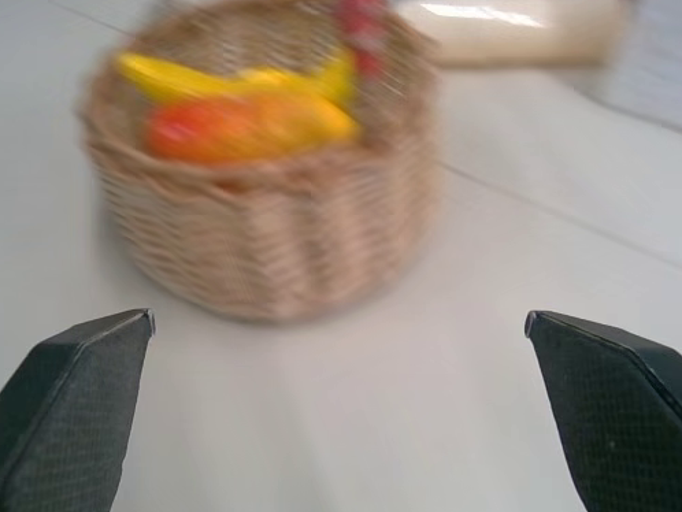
What is the true 3D distance from the surface at x=564, y=326 to the surface at x=375, y=216? -> 181 mm
Can you estimate how far the surface at x=148, y=54 is from the surface at x=33, y=405? -> 331 mm
Please determine how far apart the surface at x=104, y=164 and the surface at x=210, y=4 are. -> 172 mm
Tell me the distance between the camera and the surface at x=210, y=4. -> 361 mm
how far away is the surface at x=104, y=164 from the camera in this shot -> 247 mm
Check whether the distance from the camera to the surface at x=375, y=216 is below 180 mm. Write 1 for yes and 0 for no. -> 0
I'd like to know which is nearer the camera: the surface at x=33, y=405 or the surface at x=148, y=54. -> The surface at x=33, y=405
Let me know the depth of the surface at x=274, y=471. -> 239 mm
